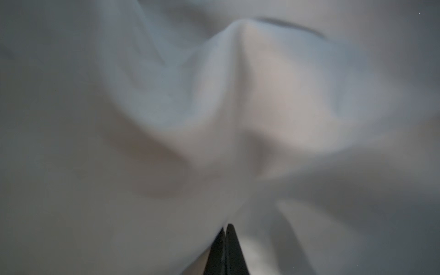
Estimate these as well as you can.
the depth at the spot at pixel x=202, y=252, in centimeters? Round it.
It's 12 cm away.
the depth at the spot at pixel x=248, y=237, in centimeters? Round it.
It's 11 cm away.
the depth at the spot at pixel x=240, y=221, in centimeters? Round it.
It's 12 cm away.
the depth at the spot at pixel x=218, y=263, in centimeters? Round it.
It's 6 cm away.
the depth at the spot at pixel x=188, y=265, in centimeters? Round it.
It's 12 cm away.
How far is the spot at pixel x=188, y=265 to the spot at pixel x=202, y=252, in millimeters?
Somewhere around 15 mm.
